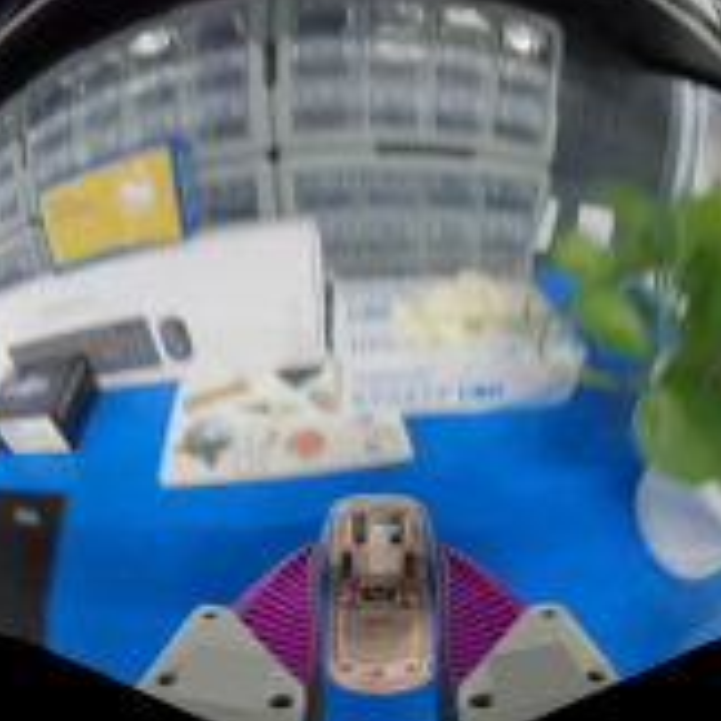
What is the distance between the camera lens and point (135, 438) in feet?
1.04

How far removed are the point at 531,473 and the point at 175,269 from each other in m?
0.35

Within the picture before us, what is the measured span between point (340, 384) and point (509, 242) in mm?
256

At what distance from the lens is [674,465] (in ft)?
0.43

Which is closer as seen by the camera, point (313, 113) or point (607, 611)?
point (607, 611)

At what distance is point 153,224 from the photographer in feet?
0.92

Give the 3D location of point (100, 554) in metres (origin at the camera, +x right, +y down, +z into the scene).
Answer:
(-0.204, 0.143, 0.221)

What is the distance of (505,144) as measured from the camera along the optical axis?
336 millimetres

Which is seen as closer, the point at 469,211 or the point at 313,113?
the point at 313,113

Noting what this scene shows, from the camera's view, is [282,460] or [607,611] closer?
[607,611]

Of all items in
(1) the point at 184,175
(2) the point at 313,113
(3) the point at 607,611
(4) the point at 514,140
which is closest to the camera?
(3) the point at 607,611

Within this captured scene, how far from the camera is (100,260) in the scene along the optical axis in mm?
287

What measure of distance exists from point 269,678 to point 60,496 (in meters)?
0.32

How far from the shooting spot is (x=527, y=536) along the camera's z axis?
0.783ft

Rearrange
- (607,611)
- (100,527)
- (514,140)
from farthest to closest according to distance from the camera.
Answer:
(514,140)
(100,527)
(607,611)

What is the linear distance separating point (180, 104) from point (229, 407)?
298 millimetres

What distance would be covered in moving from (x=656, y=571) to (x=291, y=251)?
396 millimetres

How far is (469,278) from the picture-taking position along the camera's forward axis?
33.6 cm

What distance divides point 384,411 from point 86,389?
12.49 inches

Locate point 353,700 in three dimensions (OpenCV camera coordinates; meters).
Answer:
(-0.005, 0.189, 0.155)

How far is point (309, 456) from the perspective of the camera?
0.30 m

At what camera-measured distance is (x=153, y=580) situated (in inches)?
8.29

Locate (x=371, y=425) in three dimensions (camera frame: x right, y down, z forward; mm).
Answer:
(9, 54, 328)
